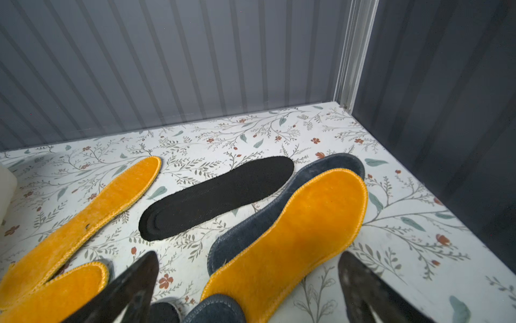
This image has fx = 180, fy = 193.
(1) If a tape measure were stretched from the fuzzy grey-blue insole at pixel 321,165 to the plain black insole at pixel 217,195, which way would it unroll in the image, right or left?
Solution: left
(2) If the arm is centered on the plain black insole at pixel 217,195 and needs to be centered on the fuzzy grey-blue insole at pixel 321,165, does it move right or left in the camera view?
Solution: right
